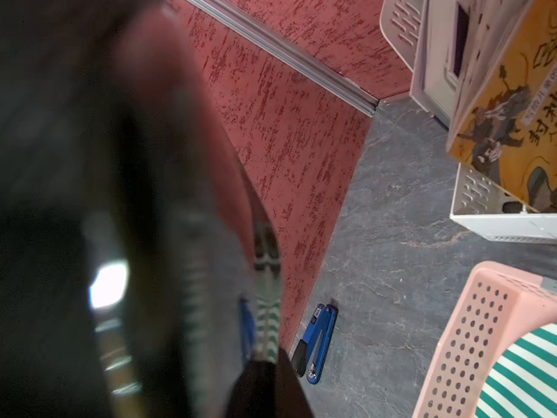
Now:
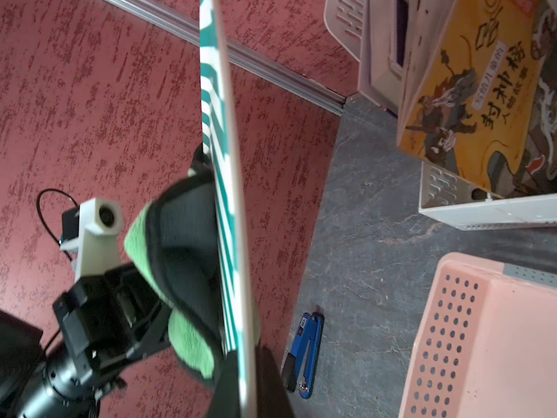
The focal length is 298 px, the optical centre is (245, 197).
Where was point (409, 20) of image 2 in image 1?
[468, 32]
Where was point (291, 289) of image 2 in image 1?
[305, 280]
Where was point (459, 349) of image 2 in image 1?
[480, 354]
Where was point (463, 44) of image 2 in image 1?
[522, 61]
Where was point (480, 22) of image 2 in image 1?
[541, 42]
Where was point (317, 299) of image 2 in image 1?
[332, 292]
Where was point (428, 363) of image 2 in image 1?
[449, 363]
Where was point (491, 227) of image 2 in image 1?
[519, 240]
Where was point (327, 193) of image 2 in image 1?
[352, 192]
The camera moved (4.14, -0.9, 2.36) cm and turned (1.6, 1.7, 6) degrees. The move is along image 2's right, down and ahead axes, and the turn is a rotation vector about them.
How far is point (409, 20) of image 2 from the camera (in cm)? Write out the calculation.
Match in image 1: (468, 32)
Lens distortion: small, but non-square pixels can throw off triangulation
Depth by eye ≈ 28.6 cm
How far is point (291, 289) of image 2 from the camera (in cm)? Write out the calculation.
Match in image 1: (305, 280)
Lens distortion: small, but non-square pixels can throw off triangulation
Depth by eye ≈ 80.4 cm
